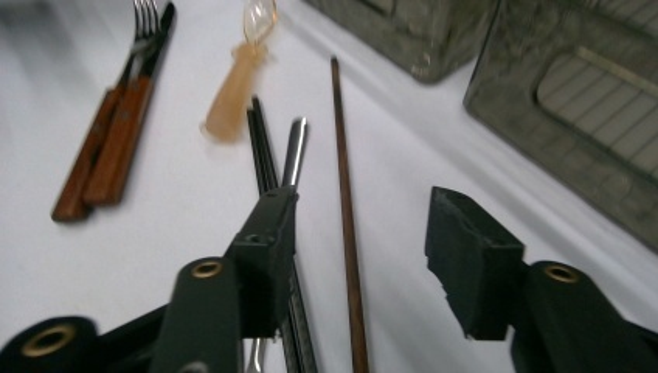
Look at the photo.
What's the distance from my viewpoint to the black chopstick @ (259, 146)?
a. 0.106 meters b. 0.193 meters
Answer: b.
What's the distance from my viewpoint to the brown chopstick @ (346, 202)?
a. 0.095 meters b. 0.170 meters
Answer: b.
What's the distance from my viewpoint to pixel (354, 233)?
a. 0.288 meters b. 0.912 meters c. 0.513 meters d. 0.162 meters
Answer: d.
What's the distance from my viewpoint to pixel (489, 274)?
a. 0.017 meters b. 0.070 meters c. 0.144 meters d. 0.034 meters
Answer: b.
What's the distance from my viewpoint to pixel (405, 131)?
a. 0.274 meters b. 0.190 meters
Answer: b.
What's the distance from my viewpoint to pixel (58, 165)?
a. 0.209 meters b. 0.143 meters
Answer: a.
